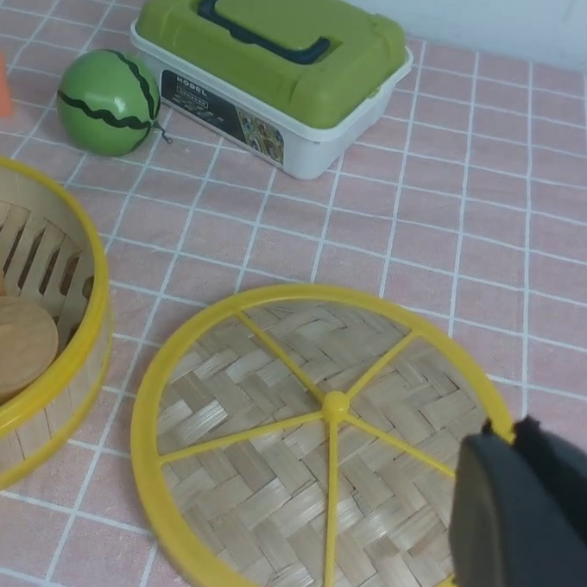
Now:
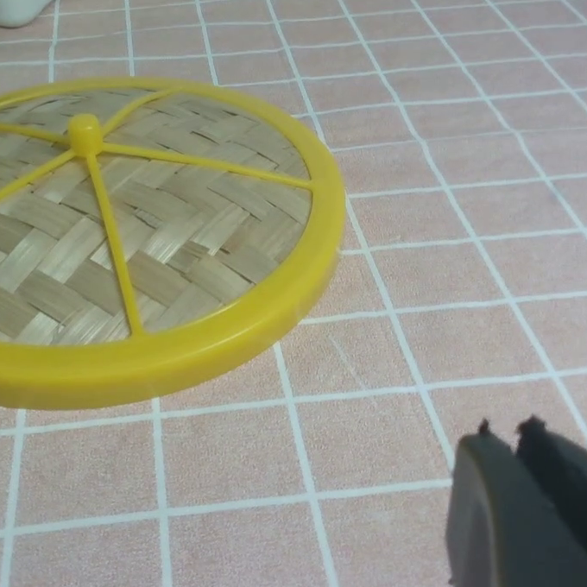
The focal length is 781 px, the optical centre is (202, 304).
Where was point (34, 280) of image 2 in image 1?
[266, 526]
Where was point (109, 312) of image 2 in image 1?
[312, 576]
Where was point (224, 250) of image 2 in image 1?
[410, 552]
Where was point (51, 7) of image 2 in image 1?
[335, 163]
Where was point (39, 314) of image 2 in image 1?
[263, 558]
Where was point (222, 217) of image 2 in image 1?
[417, 518]
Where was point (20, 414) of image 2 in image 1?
out of view
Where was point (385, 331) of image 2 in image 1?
out of view
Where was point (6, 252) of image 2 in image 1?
[252, 491]
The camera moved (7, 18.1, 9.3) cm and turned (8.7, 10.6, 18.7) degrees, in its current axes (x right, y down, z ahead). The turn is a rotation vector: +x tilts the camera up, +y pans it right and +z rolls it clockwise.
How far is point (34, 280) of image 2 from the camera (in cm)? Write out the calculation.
In image 1: (266, 526)
Lens distortion: small
Corrected for the turn = (266, 526) rotated by (-8.7, -10.6, -18.7) degrees = (214, 646)
Disparity in y = 646 − 280 = 366 px
Pixels from centre = 646 − 304 = 342 px
Depth = (focal length × move down − pixels from centre × move ahead) / disparity = (781 × 18.1 − 342 × 9.3) / 366 = (14136.1 − 3180.6) / 366 = 10955.5 / 366 = 29.9 cm
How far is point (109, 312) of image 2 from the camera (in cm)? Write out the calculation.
In image 1: (312, 576)
Lens distortion: small
Corrected for the turn = (312, 576) rotated by (-8.7, -10.6, -18.7) degrees = (276, 679)
Disparity in y = 679 − 312 = 367 px
Pixels from centre = 679 − 304 = 375 px
Depth = (focal length × move down − pixels from centre × move ahead) / disparity = (781 × 18.1 − 375 × 9.3) / 367 = (14136.1 − 3487.5) / 367 = 10648.6 / 367 = 29.0 cm
